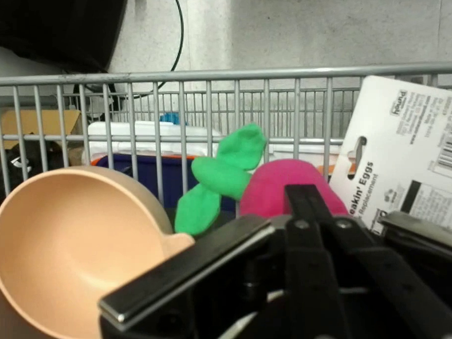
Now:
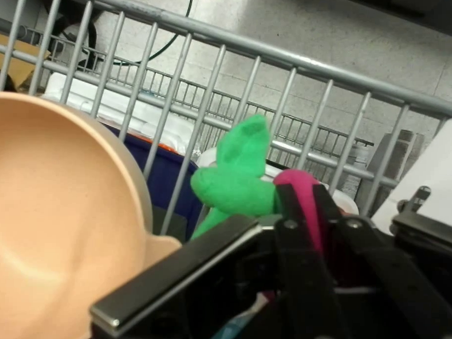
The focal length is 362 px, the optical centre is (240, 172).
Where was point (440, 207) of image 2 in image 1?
[377, 149]
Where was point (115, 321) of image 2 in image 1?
on the gripper
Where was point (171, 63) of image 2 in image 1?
hidden
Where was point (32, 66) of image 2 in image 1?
[71, 127]
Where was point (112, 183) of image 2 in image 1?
[137, 207]
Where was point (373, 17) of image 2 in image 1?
out of view
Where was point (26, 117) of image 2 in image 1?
[66, 181]
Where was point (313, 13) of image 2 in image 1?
out of view
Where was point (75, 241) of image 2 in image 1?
[128, 255]
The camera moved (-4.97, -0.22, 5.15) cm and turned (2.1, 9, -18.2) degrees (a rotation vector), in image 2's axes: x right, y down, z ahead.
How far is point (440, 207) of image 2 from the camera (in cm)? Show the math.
Same point in image 1: (377, 149)
Lens distortion: small
Without the rotation = (377, 149) rotated by (-2.1, -9, 18.2) degrees = (314, 196)
Parallax in x = 314 - 440 = -126 px
Pixels from centre = 314 - 240 = 74 px
Depth = (focal length · move right - pixels from centre · move ahead) / parallax = (362 · (-4.97) - 74 · 5.15) / (-126) = (-1799.14 - 381.1) / (-126) = -2180.24 / (-126) = 17.3 cm
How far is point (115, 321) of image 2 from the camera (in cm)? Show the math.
Same point in image 1: it moves with the camera, so can't triangulate
Estimated depth ≈ 8.1 cm
